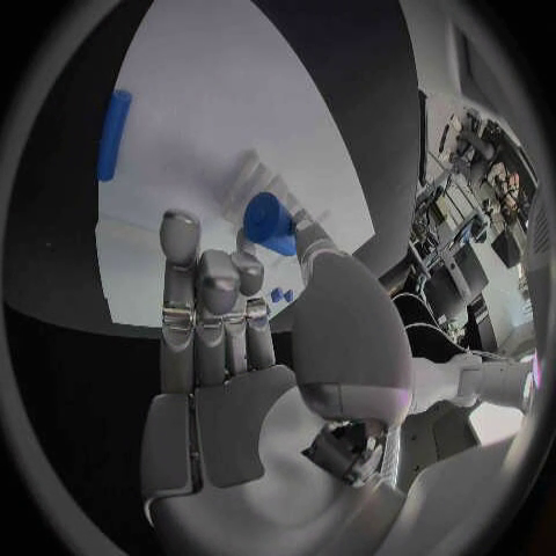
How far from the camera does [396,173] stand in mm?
171

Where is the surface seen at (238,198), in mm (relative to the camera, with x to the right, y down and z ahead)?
(-32, -57, 130)

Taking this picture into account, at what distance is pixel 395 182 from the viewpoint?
185mm

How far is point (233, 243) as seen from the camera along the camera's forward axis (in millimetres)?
179

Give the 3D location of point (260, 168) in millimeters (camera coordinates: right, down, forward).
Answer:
(-11, -71, 114)

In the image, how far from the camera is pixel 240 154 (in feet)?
0.36

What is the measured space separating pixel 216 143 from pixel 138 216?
0.09 meters

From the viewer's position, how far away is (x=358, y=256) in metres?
0.33

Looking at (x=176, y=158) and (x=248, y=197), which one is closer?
(x=176, y=158)

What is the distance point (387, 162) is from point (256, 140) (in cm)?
17.7

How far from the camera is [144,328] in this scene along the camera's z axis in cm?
24.8

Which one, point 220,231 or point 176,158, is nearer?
point 176,158

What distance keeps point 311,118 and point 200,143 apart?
0.291ft

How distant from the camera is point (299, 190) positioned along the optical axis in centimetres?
15.2

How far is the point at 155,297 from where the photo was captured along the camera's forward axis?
7.72 inches

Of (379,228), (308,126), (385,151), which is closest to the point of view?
(308,126)

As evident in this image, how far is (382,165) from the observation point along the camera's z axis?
0.16m

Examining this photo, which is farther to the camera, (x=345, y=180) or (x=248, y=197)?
(x=345, y=180)

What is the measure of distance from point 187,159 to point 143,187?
0.142ft

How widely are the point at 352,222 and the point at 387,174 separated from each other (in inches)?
3.23

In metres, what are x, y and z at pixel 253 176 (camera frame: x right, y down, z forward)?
(-0.017, -0.067, 0.117)

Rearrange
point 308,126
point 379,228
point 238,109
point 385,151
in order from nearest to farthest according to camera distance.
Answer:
point 238,109 → point 308,126 → point 385,151 → point 379,228

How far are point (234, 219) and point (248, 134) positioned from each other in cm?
6.4
